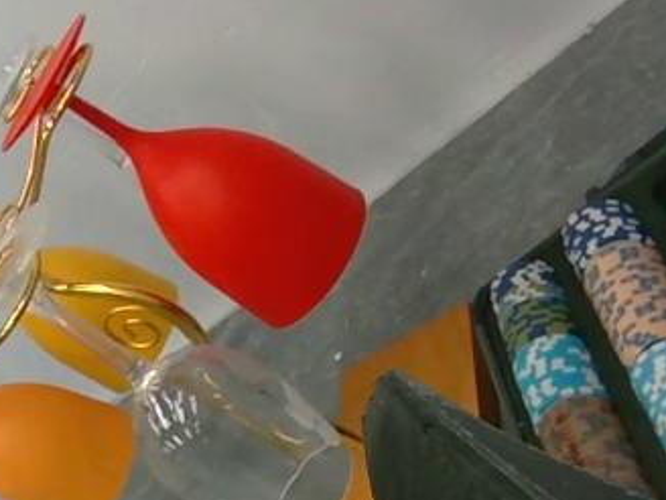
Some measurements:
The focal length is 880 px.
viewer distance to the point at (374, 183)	82.6 cm.
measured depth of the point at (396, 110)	79.3 cm.
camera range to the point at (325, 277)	43.3 cm.
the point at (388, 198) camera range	80.0 cm.
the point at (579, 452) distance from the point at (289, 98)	44.1 cm.
